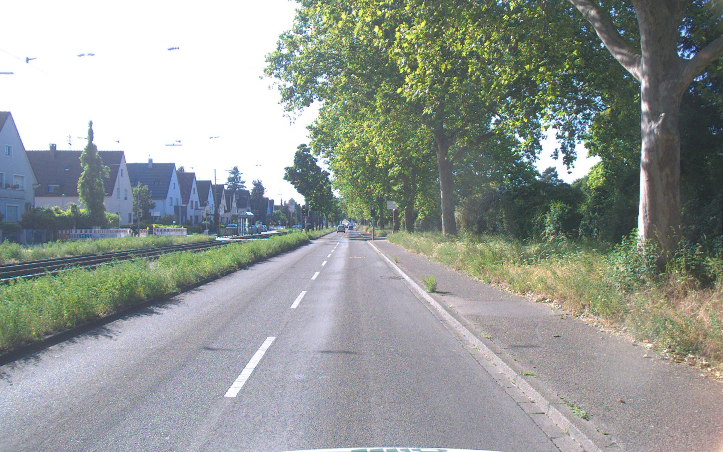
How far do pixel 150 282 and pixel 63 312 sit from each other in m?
3.58

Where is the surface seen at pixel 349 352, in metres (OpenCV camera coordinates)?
(-0.23, 1.55, 7.60)

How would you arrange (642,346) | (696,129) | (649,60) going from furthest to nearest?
(696,129) → (649,60) → (642,346)

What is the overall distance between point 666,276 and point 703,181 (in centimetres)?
970

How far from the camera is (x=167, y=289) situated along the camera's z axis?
12.8m

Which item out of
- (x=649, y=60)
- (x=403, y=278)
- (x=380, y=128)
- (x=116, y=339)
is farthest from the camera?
(x=380, y=128)

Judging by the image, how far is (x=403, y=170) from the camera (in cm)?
3587

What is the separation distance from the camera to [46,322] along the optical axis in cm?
826

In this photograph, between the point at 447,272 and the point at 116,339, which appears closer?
the point at 116,339

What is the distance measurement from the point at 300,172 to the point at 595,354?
68348mm

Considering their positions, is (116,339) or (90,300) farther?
(90,300)

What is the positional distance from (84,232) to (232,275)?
38.8 meters

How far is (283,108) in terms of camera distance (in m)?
25.8

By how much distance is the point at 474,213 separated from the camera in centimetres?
5290

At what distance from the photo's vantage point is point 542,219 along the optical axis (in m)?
31.9

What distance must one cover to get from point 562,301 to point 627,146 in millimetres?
21127

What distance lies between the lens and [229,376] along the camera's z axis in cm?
622

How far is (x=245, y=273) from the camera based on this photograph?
19.8 meters

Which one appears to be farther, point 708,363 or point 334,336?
point 334,336

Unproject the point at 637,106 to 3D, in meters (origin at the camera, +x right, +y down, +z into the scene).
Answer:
(12.19, -4.99, 27.45)

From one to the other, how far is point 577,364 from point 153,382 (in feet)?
14.6

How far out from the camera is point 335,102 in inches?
1034

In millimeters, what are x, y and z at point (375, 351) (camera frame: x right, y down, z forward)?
(105, 1568, 7766)
